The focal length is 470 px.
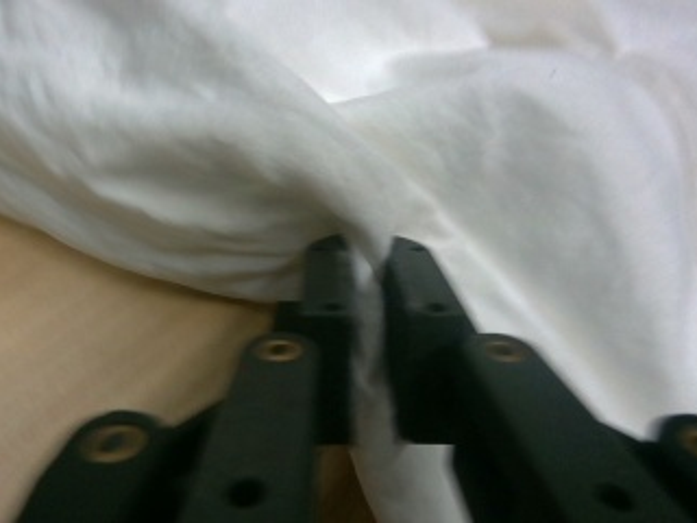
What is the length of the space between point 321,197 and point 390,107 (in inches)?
2.42

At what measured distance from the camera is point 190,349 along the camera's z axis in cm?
10.9

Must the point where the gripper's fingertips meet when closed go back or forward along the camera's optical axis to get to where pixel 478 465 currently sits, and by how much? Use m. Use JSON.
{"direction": "back", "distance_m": 0.045}

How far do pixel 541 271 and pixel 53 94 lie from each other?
0.133 metres

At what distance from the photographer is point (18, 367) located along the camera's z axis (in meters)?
0.106

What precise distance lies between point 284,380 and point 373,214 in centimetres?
4.7

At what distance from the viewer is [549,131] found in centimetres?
15.6

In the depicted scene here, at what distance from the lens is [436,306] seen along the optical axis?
79mm

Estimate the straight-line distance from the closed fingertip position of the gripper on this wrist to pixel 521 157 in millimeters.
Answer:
73

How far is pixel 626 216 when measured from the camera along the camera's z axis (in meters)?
0.147

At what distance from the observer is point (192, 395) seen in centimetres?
11.0

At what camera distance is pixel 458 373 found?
7.1 cm

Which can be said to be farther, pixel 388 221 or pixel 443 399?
pixel 388 221

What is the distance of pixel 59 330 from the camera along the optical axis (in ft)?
0.368

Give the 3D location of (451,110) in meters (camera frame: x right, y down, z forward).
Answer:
(0.032, -0.048, 0.152)

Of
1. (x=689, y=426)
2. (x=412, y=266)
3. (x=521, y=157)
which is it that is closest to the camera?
(x=689, y=426)

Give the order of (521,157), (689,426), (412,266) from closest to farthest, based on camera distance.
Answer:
1. (689,426)
2. (412,266)
3. (521,157)

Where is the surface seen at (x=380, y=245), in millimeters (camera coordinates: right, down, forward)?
(6, -3, 99)

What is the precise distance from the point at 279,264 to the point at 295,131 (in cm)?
2.9

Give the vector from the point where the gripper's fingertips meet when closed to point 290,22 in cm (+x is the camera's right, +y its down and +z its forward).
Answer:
(-2.4, -8.6, 5.3)

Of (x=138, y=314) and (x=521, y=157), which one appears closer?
(x=138, y=314)

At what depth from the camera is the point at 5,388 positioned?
103 mm

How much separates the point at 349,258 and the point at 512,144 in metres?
0.084

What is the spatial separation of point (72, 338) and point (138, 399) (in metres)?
0.023

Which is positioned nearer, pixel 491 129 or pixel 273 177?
pixel 273 177

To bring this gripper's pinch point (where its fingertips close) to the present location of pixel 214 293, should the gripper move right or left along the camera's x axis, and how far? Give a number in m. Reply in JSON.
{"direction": "left", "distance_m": 0.035}

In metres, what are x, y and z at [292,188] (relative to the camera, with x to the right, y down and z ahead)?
(-0.012, -0.015, 0.099)
